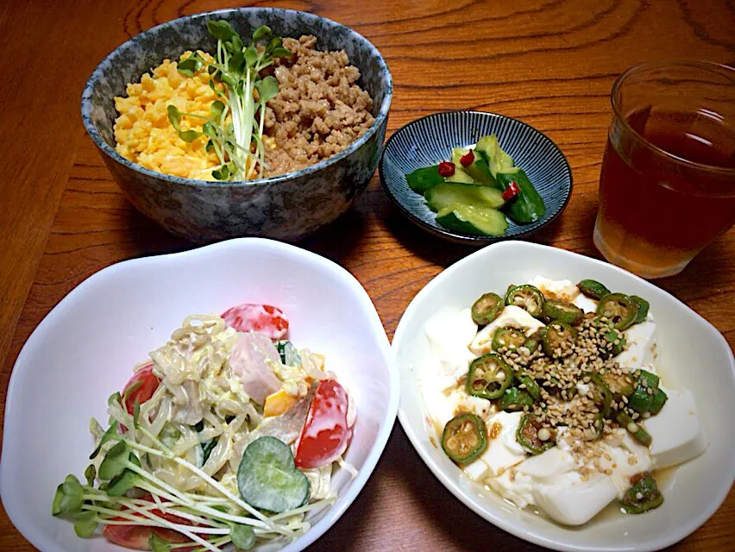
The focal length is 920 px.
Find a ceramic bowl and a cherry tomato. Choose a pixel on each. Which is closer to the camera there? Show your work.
Ceramic bowl: pixel (255, 197), depth ≈ 41.0 cm
Cherry tomato: pixel (324, 427), depth ≈ 36.6 cm
Compare the depths: 36.6 < 41.0
Closer to the camera: cherry tomato
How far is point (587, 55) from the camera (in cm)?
61.3
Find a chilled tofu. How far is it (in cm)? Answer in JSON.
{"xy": [575, 498], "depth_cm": 36.3}
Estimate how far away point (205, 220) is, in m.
0.422
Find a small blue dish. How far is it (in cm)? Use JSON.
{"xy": [465, 134], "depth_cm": 53.9}
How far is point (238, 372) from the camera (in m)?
0.376
